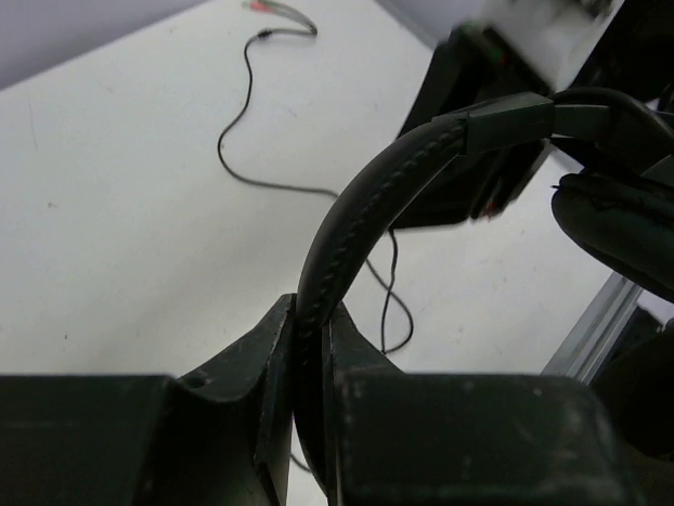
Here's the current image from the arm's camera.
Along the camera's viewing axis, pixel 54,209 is 46.6 centimeters out.
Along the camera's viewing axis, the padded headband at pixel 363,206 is 10.9 centimeters out.
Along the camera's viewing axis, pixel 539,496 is 2.9 centimeters out.
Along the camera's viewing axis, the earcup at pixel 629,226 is 11.7 centimeters out.
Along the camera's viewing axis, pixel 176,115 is 54.8 centimeters out.
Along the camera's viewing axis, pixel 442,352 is 50.5 centimeters out.
